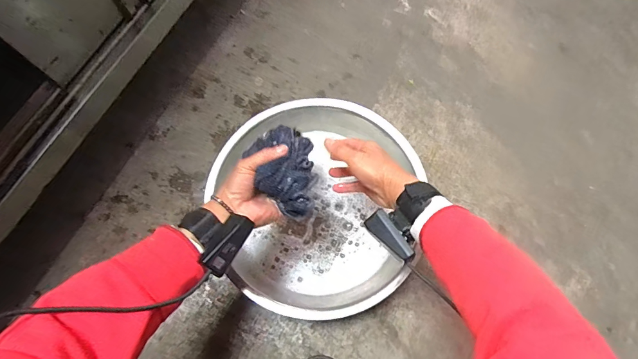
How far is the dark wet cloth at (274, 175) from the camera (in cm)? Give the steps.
Edge pixels: (286, 125), (286, 215)
Physical size ≈ 12.7 cm
Size in pixels = 215 − 125 = 90 px
Focal length ≈ 370 px
Distance = focal length × physical size / size in pixels = 370 × 12.7 / 90 = 52.2 cm
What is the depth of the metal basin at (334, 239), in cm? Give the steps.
Edge pixels: (206, 179), (427, 179)
Physical size ≈ 39.5 cm
Size in pixels = 427 − 206 = 221 px
Distance = focal length × physical size / size in pixels = 370 × 39.5 / 221 = 66.1 cm
